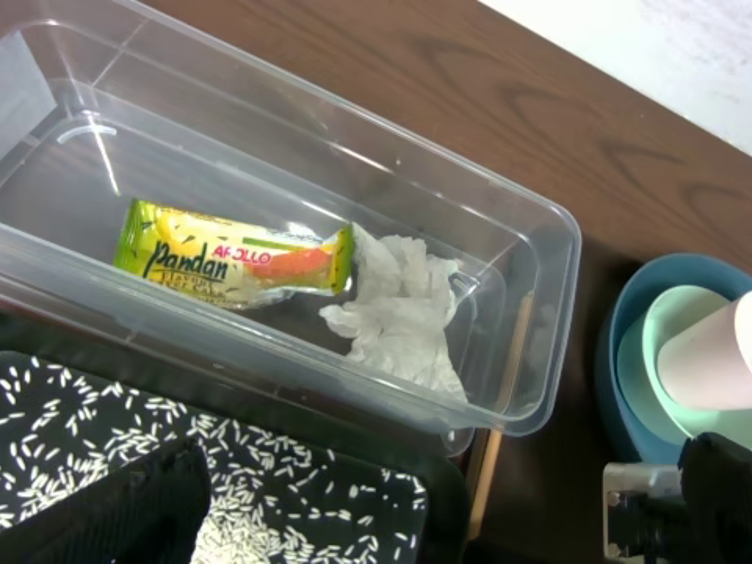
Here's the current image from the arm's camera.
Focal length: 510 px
### Seen from the wrist camera, if the gripper carried a box over to the cup, which way would the gripper move, right or left?
right

### If the photo is flipped horizontally, on which side of the wrapper would the cup appear: right or left?
left

